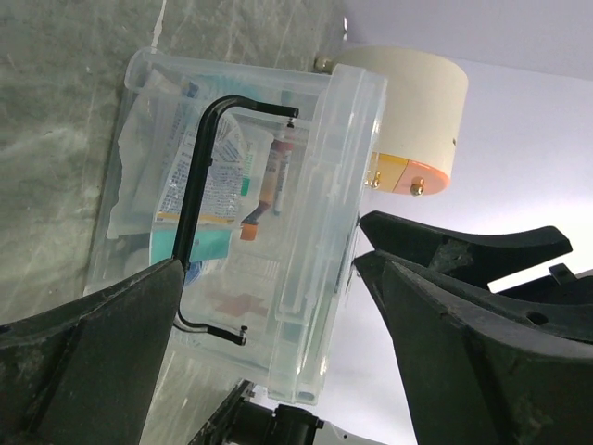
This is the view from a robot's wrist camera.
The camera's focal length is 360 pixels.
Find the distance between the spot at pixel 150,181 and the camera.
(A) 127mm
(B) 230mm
(B) 230mm
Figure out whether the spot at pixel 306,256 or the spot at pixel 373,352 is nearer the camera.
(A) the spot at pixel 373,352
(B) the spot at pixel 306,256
(B) the spot at pixel 306,256
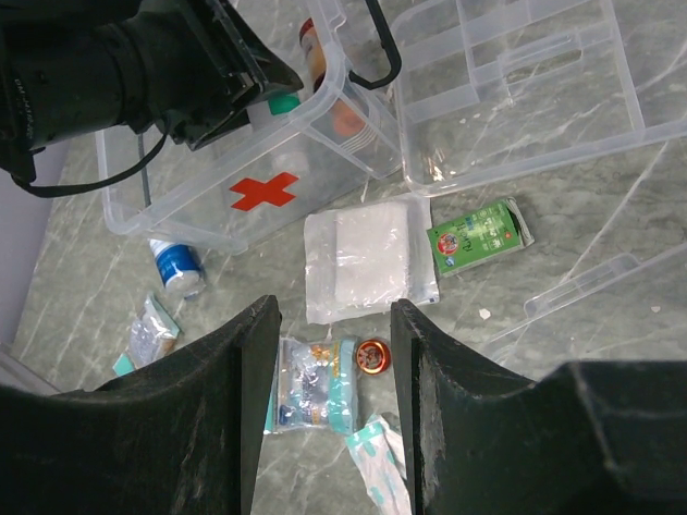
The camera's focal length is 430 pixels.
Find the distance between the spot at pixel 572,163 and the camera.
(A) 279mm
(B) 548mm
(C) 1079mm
(A) 279mm
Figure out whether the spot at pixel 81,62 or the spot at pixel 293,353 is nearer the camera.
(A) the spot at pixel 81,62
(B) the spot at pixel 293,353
(A) the spot at pixel 81,62
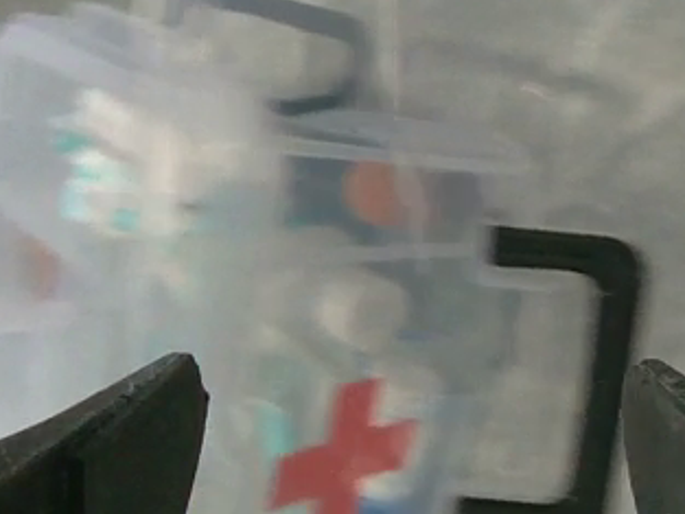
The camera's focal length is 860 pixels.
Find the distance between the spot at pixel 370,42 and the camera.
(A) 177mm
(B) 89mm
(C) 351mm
(C) 351mm
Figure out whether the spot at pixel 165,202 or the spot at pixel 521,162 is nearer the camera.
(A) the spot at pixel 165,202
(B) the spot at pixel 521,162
(A) the spot at pixel 165,202
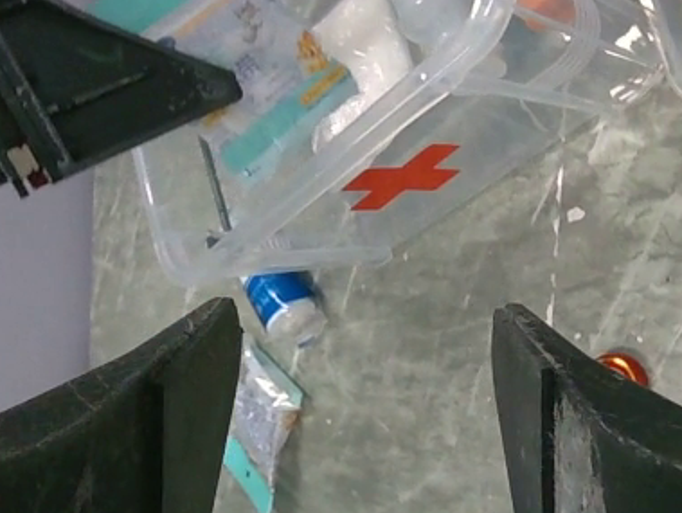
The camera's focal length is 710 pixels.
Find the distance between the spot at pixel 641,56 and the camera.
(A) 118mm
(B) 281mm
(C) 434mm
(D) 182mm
(B) 281mm
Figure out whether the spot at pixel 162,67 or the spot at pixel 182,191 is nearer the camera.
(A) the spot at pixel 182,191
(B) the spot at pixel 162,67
(B) the spot at pixel 162,67
